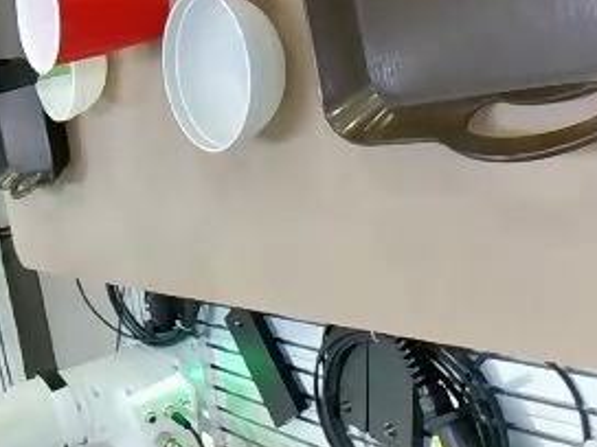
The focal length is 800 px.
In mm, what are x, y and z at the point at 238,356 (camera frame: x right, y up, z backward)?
(-72, -162, -961)

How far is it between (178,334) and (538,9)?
0.776 m

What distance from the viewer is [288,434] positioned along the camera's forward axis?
906 mm

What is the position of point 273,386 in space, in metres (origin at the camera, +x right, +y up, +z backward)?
(-0.027, -0.185, -0.890)

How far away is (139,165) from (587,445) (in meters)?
0.477

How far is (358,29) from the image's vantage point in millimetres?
469

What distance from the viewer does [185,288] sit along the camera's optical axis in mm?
732

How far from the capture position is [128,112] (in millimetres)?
751

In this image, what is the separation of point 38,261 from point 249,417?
381mm

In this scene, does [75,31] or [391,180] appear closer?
[391,180]

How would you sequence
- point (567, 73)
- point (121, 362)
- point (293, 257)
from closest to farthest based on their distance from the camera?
1. point (567, 73)
2. point (293, 257)
3. point (121, 362)

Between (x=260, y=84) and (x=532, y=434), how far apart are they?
35.4 centimetres

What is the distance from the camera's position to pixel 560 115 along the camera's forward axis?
36.6 cm

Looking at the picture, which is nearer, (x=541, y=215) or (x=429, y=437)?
(x=541, y=215)

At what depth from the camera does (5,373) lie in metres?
4.171

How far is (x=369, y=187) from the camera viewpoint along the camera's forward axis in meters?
0.501

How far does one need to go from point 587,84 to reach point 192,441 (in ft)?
2.639

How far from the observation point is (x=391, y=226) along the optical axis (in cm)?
49.0

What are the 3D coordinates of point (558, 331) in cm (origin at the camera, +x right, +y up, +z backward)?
(13.7, -5.5, -40.1)

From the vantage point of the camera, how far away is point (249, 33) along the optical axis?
1.635ft

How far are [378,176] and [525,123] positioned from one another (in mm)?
126

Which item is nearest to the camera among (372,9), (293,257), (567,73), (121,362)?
(567,73)

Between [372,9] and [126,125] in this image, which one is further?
[126,125]
